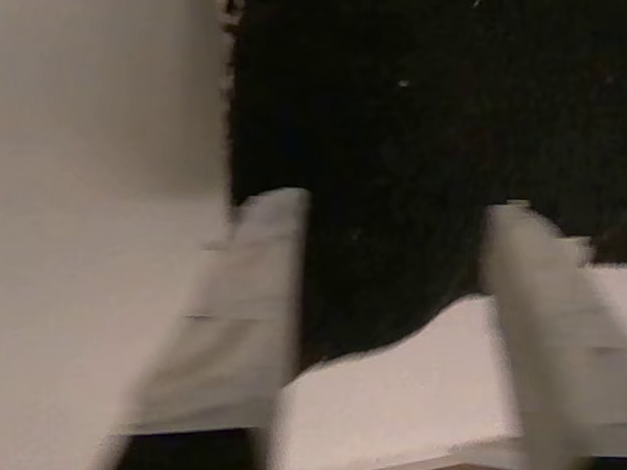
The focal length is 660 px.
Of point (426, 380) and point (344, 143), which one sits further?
point (426, 380)

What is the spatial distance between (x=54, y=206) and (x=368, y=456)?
0.13m

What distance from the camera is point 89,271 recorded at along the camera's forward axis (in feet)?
0.65

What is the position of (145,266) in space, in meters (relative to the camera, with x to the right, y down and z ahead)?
(-0.052, 0.010, 0.207)

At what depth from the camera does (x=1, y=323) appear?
0.18m

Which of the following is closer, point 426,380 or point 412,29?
point 412,29

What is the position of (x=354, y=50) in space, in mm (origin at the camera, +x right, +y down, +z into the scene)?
(11, -50, 180)

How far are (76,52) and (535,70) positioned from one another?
0.476 feet

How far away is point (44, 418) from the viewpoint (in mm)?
183

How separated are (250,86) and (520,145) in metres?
0.08

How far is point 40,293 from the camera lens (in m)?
0.19

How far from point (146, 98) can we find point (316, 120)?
74 mm

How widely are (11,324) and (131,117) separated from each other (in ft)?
0.24

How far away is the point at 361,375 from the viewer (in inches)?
9.35

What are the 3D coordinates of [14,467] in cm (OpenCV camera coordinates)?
(-7.9, 6.2, 17.7)

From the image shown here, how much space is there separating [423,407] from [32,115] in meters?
0.17

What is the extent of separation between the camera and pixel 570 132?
21.1 cm

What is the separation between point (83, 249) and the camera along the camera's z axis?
7.85 inches

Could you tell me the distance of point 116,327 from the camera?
199mm

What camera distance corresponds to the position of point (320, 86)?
0.584ft
